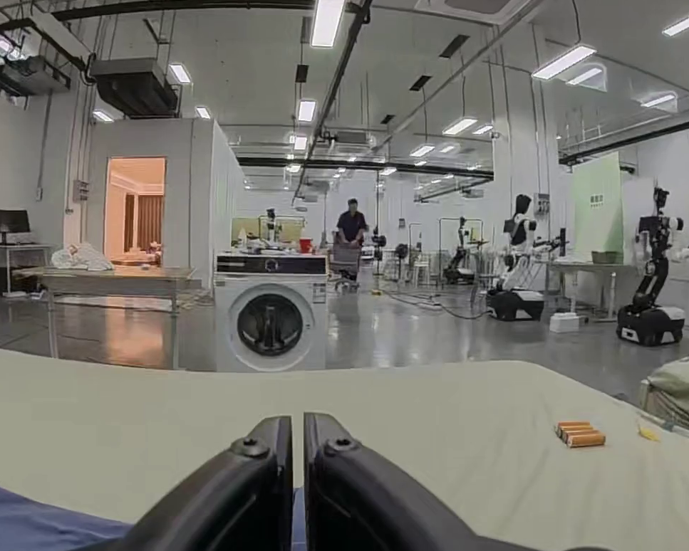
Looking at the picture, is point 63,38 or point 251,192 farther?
point 251,192

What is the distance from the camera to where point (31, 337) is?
2.85 m

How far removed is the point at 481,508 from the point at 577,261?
4.90 metres

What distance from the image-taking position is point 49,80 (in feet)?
14.95

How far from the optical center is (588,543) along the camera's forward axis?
0.37 meters

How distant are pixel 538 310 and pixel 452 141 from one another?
519.1cm

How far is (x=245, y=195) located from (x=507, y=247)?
5.33 metres

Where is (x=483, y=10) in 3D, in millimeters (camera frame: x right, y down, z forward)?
(1438, -2565, 3289)

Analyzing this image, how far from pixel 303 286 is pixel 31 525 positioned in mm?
1779

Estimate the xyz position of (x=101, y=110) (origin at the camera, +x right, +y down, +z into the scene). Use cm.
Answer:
(-453.5, -306.3, 624.4)

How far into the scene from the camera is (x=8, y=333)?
9.174 ft

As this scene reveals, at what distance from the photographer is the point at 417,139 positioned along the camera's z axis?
8.53 m

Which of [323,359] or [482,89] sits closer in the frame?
[323,359]

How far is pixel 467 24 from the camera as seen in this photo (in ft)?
21.71

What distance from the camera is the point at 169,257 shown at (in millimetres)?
6484

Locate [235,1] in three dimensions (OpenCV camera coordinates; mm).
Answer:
(-1193, -3118, 3793)

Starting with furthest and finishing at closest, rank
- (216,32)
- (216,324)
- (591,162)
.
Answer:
(216,32) → (591,162) → (216,324)

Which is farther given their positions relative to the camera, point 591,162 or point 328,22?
point 591,162

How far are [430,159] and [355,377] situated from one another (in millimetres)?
8378

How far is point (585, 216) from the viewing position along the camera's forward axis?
16.295 feet

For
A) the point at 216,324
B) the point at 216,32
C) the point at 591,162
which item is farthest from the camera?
the point at 216,32

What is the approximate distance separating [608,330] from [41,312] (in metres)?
6.48

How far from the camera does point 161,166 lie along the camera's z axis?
6.63m
